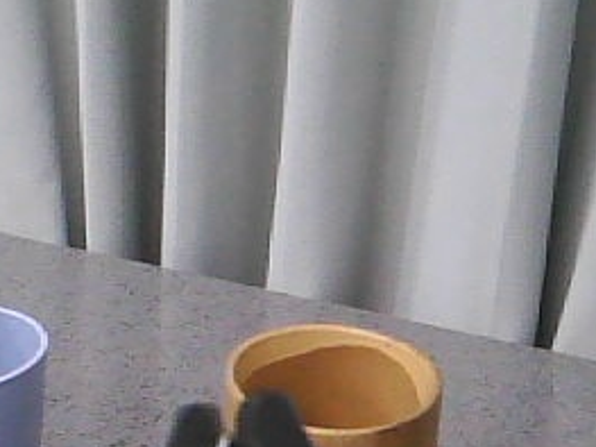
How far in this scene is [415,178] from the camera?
2.493ft

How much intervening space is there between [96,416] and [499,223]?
0.280 meters

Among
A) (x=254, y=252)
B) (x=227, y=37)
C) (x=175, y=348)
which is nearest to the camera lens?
(x=175, y=348)

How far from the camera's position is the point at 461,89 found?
0.712 metres

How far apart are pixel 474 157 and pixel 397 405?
1.019 ft

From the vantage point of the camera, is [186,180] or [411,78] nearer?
[411,78]

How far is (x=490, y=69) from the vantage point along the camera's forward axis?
27.34 inches

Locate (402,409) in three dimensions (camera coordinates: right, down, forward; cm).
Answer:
(4.0, 7.1, 43.7)

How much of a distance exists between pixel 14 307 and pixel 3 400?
0.304 m

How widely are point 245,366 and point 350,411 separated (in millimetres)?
53

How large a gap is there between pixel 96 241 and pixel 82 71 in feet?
0.439

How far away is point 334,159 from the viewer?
75.7cm

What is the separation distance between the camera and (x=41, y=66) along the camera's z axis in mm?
817

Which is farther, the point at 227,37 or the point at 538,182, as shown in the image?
the point at 227,37

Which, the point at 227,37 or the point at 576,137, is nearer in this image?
the point at 576,137

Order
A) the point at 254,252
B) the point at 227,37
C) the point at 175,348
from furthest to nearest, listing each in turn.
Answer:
the point at 254,252 > the point at 227,37 > the point at 175,348

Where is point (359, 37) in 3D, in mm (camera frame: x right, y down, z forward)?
(40, -122, 731)

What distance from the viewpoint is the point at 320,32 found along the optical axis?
2.370 ft

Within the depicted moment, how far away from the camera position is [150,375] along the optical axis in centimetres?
66.6

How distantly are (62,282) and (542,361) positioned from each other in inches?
12.91

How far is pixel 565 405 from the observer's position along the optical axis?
2.188 feet

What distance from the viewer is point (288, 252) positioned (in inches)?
30.93

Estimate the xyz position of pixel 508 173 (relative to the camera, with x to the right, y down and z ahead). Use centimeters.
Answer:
(13.1, -3.1, 70.5)
